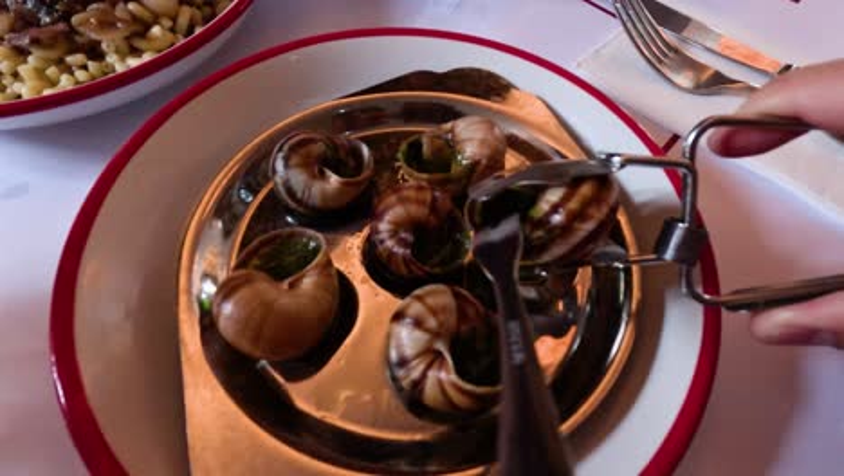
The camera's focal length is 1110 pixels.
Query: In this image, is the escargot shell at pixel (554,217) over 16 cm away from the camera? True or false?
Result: True
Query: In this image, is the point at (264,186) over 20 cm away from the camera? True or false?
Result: True
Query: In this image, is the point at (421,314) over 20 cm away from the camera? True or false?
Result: True
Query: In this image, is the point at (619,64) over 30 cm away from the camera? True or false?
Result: True
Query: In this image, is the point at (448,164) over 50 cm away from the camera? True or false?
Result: False
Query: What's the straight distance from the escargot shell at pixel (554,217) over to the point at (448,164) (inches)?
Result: Approximately 1.9 in
